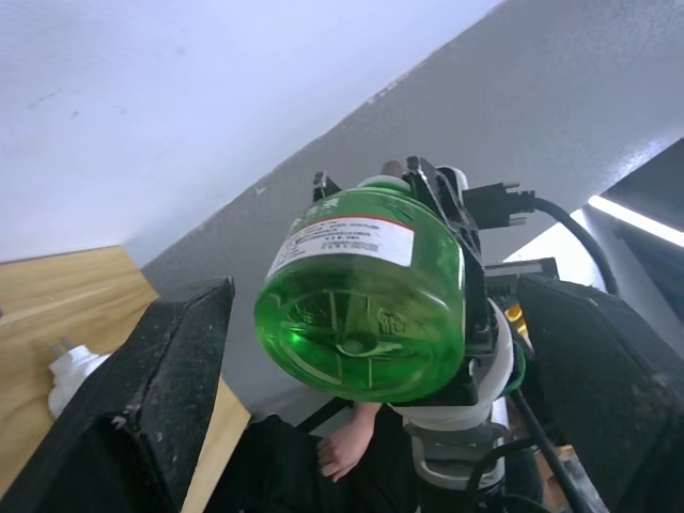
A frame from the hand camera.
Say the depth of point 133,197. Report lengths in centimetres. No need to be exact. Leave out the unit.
44
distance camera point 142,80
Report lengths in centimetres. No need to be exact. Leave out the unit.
27
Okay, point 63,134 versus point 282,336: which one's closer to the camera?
point 282,336
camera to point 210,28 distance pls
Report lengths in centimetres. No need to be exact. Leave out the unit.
26
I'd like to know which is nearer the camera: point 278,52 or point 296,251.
point 296,251
